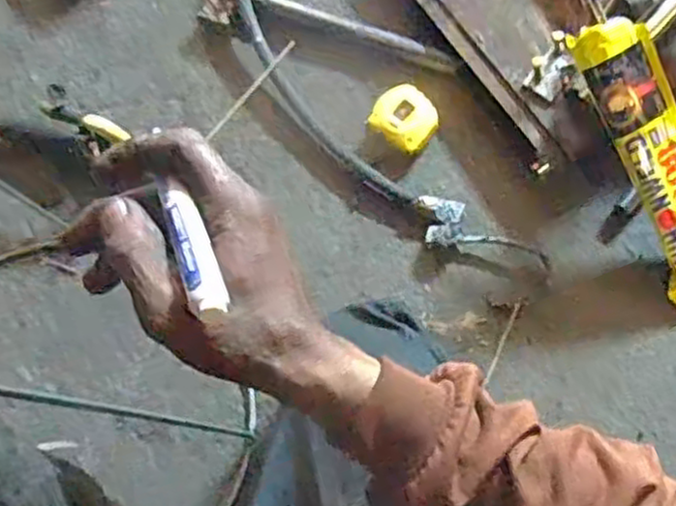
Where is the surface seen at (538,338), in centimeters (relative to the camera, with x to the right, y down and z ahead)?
(22.1, 9.3, 77.2)

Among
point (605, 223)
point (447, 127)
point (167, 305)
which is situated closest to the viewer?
point (167, 305)

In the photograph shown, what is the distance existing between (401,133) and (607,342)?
328mm

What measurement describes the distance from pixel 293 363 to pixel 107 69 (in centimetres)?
71.8

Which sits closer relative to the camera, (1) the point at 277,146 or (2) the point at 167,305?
(2) the point at 167,305

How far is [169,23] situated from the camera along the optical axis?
97.5 cm

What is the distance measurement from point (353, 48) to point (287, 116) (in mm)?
115

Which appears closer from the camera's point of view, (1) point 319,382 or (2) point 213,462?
(1) point 319,382

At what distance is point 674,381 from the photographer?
0.721 meters

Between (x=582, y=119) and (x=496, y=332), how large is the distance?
256mm

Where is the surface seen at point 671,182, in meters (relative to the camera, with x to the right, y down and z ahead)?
(0.341, -0.073, 0.704)

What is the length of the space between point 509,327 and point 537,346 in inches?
1.43

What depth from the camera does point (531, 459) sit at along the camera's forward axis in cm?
34.4

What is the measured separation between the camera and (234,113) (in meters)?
0.927

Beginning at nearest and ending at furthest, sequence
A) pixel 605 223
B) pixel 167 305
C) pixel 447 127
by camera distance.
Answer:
pixel 167 305 → pixel 605 223 → pixel 447 127

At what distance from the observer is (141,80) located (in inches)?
37.37

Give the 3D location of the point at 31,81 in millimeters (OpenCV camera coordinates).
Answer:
(-358, -207, 982)

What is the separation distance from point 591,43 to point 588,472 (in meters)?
0.477

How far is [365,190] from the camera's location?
0.861 meters

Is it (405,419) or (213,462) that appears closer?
(405,419)

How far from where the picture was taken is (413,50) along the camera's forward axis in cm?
88.6

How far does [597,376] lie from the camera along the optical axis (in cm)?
74.3

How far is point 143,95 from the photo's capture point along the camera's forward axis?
0.941 m
